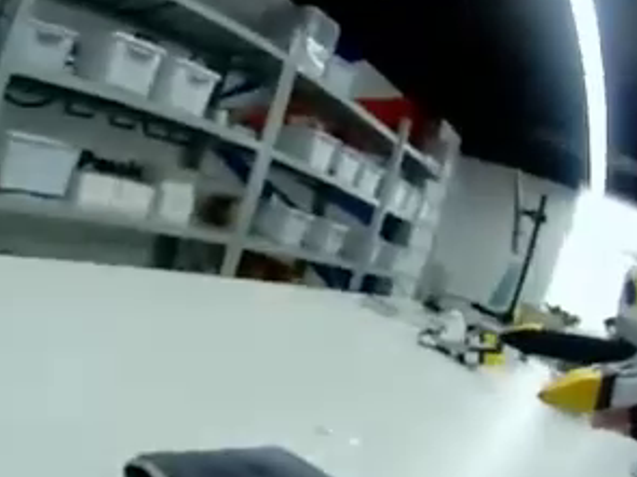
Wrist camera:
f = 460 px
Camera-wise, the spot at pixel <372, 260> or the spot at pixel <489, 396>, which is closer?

the spot at pixel <489, 396>

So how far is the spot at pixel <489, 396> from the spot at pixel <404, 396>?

31.6 centimetres

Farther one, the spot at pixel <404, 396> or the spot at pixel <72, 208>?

the spot at pixel <72, 208>

